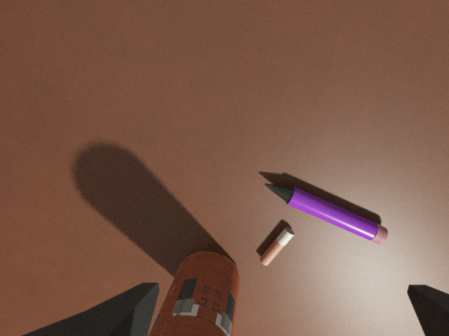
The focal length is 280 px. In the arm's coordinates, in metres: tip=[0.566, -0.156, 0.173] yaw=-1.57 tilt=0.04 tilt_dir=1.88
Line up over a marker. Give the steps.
Marker: pixel (330, 213)
Where the gripper would land: (274, 169)
Gap right in the image ≈ 0.049 m
Gap up in the image ≈ -0.033 m
Image right, in the arm's axes = (cos(yaw), sin(yaw)) = (cos(-1.57), sin(-1.57)) = (0.001, -1.000)
Image up, in the arm's axes = (-sin(yaw), cos(yaw)) = (1.000, 0.001)
Move = gap right × image right + gap up × image up = 0.049 × (0.001, -1.000) + (-0.033) × (1.000, 0.001) = (-0.033, -0.049) m
Goal = tip + move = (0.566, -0.156) + (-0.033, -0.049) = (0.533, -0.205) m
Distance to move = √((-0.033)² + (-0.049)²) = 0.059 m
Lined up before the move (within 0.02 m)? 0.059 ≥ 0.02, so no
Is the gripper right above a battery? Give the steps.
Battery: pixel (277, 246)
Where the gripper would land: (274, 169)
Gap right in the image ≈ 0.004 m
Gap up in the image ≈ -0.073 m
Image right, in the arm's axes = (cos(yaw), sin(yaw)) = (cos(-1.57), sin(-1.57)) = (0.001, -1.000)
Image up, in the arm's axes = (-sin(yaw), cos(yaw)) = (1.000, 0.001)
Move = gap right × image right + gap up × image up = 0.004 × (0.001, -1.000) + (-0.073) × (1.000, 0.001) = (-0.073, -0.004) m
Goal = tip + move = (0.566, -0.156) + (-0.073, -0.004) = (0.493, -0.160) m
Distance to move = √((-0.073)² + (-0.004)²) = 0.073 m
Lined up (within 0.02 m)? 0.073 ≥ 0.02, so no
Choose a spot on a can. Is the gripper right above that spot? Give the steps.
Can: pixel (195, 317)
Where the gripper would land: (274, 169)
Gap right in the image ≈ -0.058 m
Gap up in the image ≈ -0.087 m
Image right, in the arm's axes = (cos(yaw), sin(yaw)) = (cos(-1.57), sin(-1.57)) = (0.001, -1.000)
Image up, in the arm's axes = (-sin(yaw), cos(yaw)) = (1.000, 0.001)
Move = gap right × image right + gap up × image up = -0.058 × (0.001, -1.000) + (-0.087) × (1.000, 0.001) = (-0.087, 0.058) m
Goal = tip + move = (0.566, -0.156) + (-0.087, 0.058) = (0.479, -0.098) m
Distance to move = √((-0.087)² + 0.058²) = 0.105 m
Lined up (within 0.02 m)? 0.105 ≥ 0.02, so no
